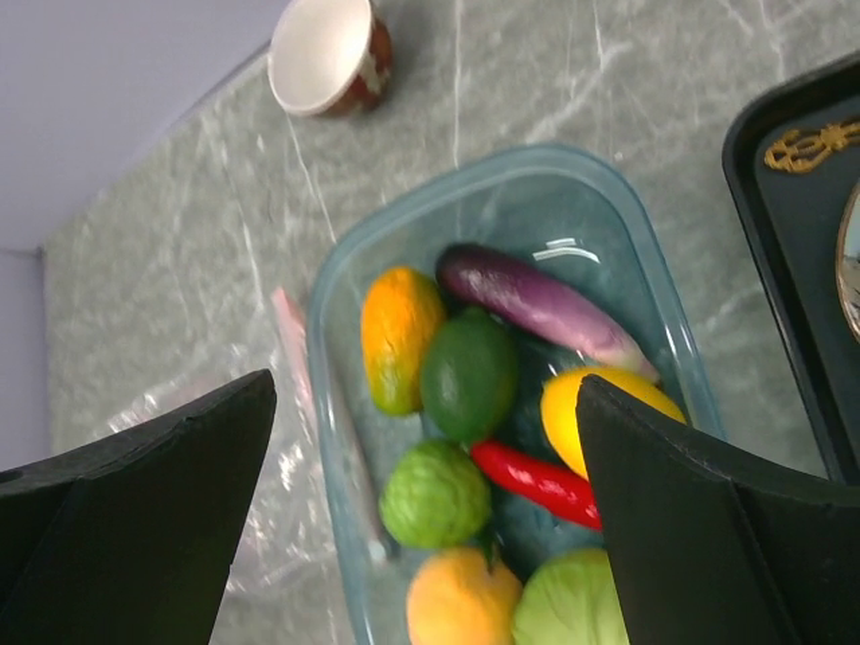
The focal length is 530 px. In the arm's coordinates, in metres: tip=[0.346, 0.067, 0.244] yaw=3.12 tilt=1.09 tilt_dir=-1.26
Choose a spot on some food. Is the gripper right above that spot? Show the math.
Food: at (470, 444)
Going straight down, the gripper lands at: (625, 384)
Gap right in the picture ≈ -0.088 m
Gap up in the picture ≈ -0.039 m
Picture right, in the arm's axes = (cos(yaw), sin(yaw)) = (cos(3.12), sin(3.12)) = (-1.000, 0.022)
Picture up, in the arm's axes = (-sin(yaw), cos(yaw)) = (-0.022, -1.000)
Move = gap right * picture right + gap up * picture up = -0.088 * (-1.000, 0.022) + (-0.039) * (-0.022, -1.000) = (0.089, 0.037) m
Target = tip + move = (0.346, 0.067) + (0.089, 0.037) = (0.435, 0.104) m
Length of the move = sqrt(0.089^2 + 0.037^2) = 0.096 m
Lined up (within 0.02 m)? 0.096 >= 0.02, so no
